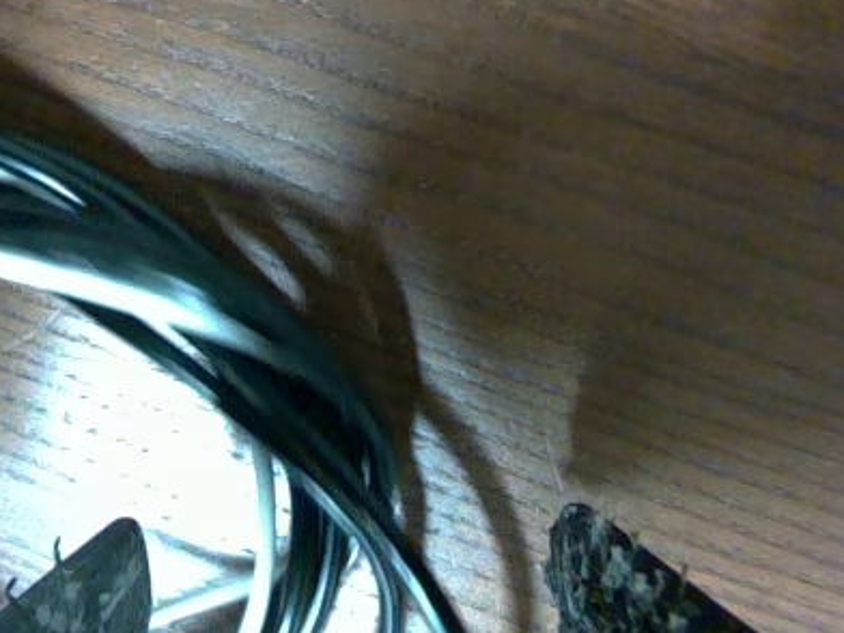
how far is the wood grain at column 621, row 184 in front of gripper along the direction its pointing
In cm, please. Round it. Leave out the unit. 2
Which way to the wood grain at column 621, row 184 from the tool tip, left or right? right
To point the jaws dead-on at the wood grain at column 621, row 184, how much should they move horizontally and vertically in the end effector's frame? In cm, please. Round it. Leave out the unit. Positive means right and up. [4, 5]
